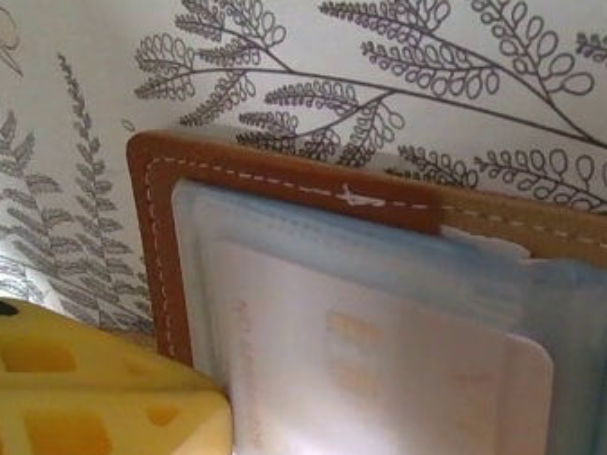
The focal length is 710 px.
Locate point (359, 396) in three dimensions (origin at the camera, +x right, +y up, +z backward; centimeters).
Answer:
(0.8, -2.3, -9.5)

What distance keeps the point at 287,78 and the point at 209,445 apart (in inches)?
2.21

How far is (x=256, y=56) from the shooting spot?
0.102 meters

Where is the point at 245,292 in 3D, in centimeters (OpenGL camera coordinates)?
(-0.8, -1.0, -10.6)

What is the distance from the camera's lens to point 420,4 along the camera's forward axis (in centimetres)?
8.3

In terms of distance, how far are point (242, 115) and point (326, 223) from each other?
0.024 m

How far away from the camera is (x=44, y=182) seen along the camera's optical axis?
0.149 m

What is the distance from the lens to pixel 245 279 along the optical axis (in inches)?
4.14

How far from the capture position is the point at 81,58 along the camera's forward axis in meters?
0.128

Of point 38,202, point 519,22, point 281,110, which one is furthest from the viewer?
point 38,202

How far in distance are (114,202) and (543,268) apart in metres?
0.086

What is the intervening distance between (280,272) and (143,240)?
36 mm

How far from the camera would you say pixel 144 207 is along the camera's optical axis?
12.3 cm

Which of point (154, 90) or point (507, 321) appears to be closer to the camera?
point (507, 321)

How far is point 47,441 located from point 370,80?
0.208 feet

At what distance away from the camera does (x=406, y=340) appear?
86 millimetres

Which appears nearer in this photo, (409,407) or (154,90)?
(409,407)

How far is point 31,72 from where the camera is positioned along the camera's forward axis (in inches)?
5.44

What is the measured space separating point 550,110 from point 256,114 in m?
0.045

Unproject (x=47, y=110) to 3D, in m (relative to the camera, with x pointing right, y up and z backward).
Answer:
(-0.047, 0.021, -0.139)

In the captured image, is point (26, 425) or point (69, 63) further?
point (69, 63)

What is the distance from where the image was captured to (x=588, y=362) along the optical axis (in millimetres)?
75

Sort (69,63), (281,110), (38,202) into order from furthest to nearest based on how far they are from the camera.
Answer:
1. (38,202)
2. (69,63)
3. (281,110)
